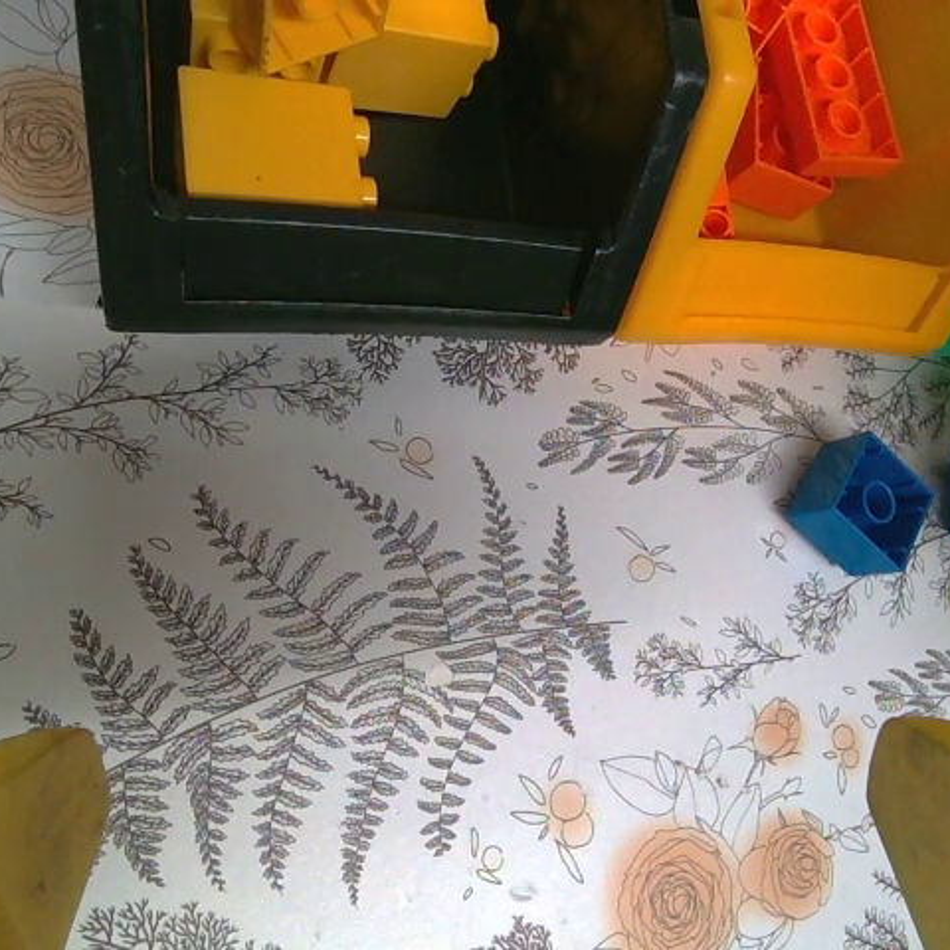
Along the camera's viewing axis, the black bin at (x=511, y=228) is 7 inches out.
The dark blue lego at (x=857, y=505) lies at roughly 9 inches from the camera.
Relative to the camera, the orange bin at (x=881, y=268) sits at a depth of 9 inches.
